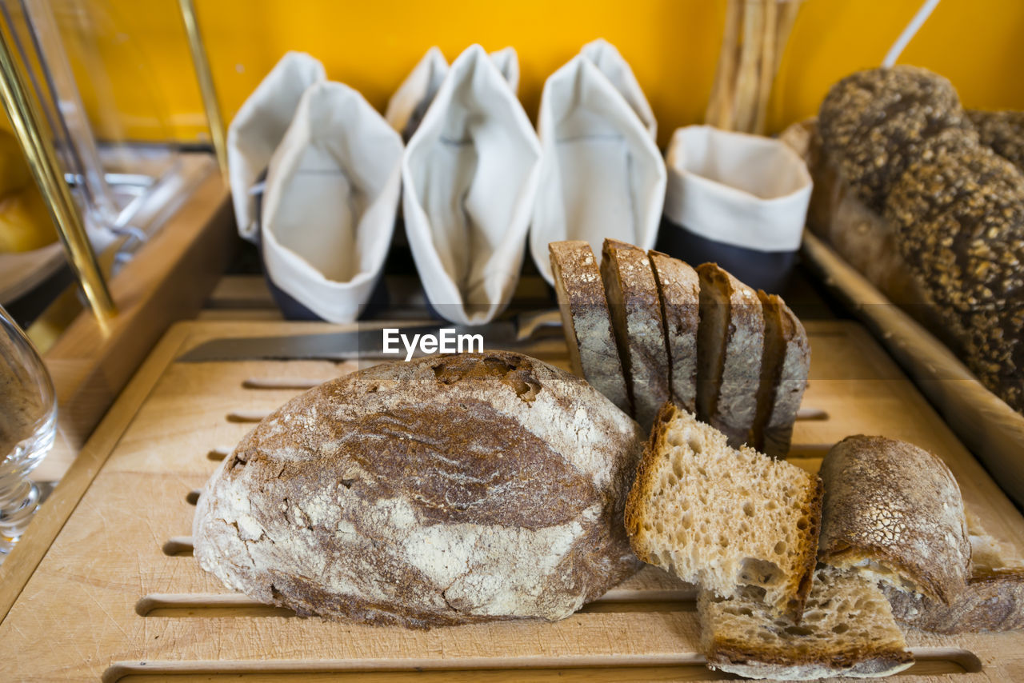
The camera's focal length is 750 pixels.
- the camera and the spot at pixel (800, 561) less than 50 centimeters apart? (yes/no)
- Yes.
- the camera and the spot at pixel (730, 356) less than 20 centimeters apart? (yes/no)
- No.
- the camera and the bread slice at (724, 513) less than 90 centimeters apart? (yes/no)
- Yes.
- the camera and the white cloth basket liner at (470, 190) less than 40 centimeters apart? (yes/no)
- No.
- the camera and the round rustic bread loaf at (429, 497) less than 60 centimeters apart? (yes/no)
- Yes.
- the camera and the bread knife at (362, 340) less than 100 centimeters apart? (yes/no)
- Yes.
